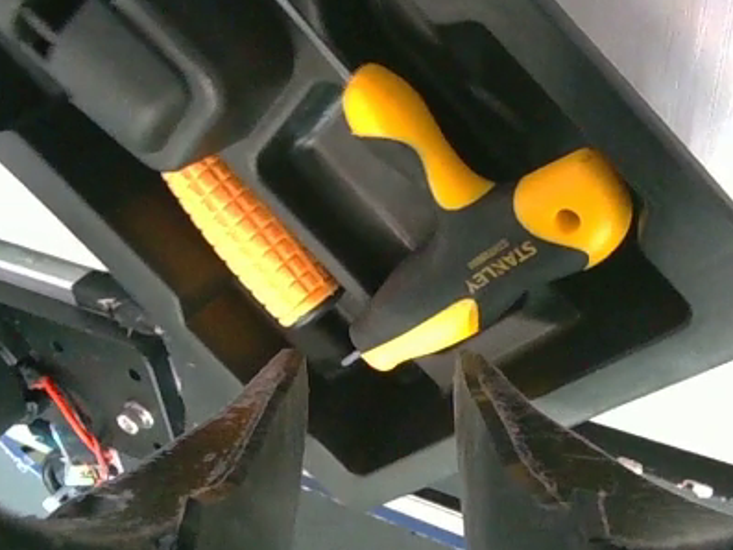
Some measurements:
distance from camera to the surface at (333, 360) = 8.3 inches
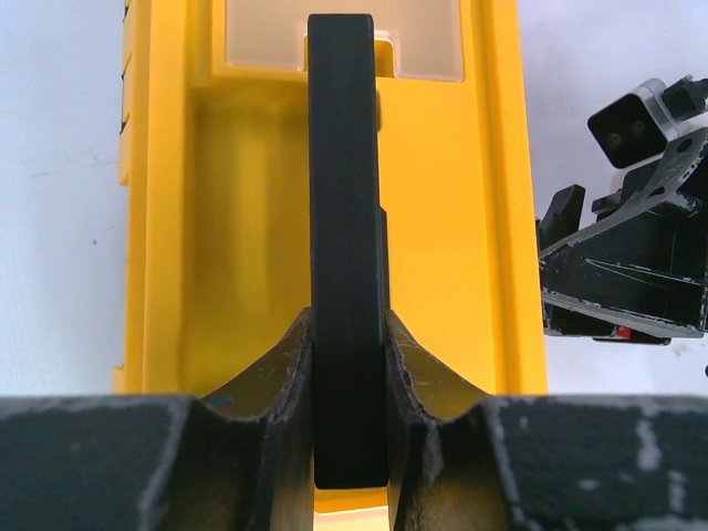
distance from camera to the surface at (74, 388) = 11.4 inches
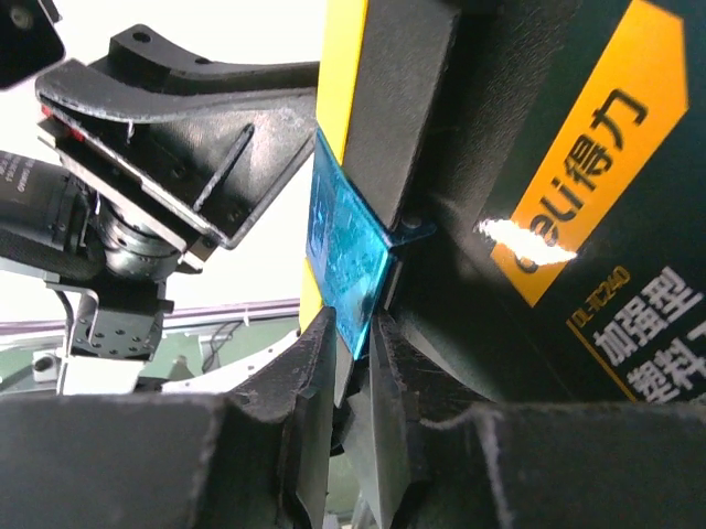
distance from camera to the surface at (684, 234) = 2.4 inches
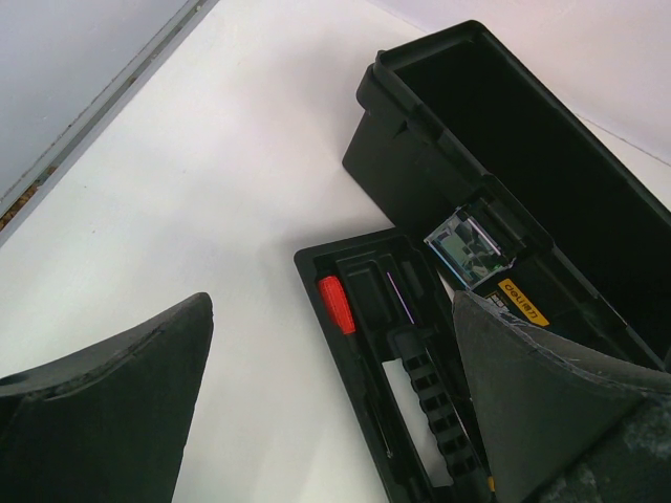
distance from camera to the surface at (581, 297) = 12.3 inches
